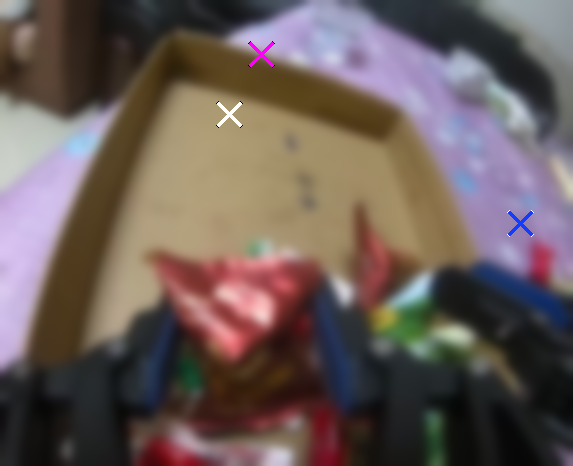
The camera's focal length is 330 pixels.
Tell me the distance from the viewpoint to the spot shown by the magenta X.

22.1 centimeters

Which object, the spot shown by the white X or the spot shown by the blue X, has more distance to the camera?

The spot shown by the blue X

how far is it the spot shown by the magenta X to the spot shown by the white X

5.3 centimeters

